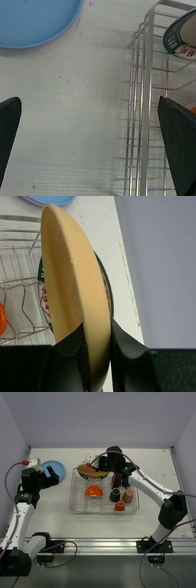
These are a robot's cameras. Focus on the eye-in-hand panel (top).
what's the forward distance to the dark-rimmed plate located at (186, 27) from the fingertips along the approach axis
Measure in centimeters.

17.3

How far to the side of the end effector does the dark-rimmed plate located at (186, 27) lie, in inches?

right by 4.9

